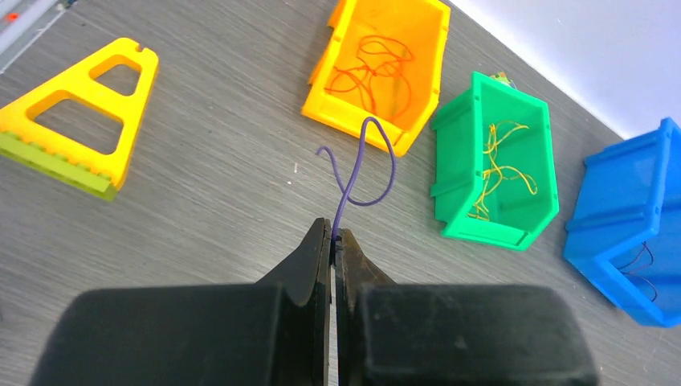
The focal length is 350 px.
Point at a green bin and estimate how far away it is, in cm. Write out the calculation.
Location: (492, 104)
Opposite edges: (495, 80), (495, 244)
Apparent size = 244 - 80 = 164 px
True size ≈ 18.7 cm
Distance = focal length · true size / apparent size = 350 · 18.7 / 164 = 39.9 cm
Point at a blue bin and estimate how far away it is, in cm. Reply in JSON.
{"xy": [622, 245], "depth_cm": 40.9}
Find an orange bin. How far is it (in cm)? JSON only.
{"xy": [377, 74], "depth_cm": 42.3}
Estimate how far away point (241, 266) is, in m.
0.31
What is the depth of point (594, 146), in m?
0.59
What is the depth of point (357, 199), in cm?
37.4
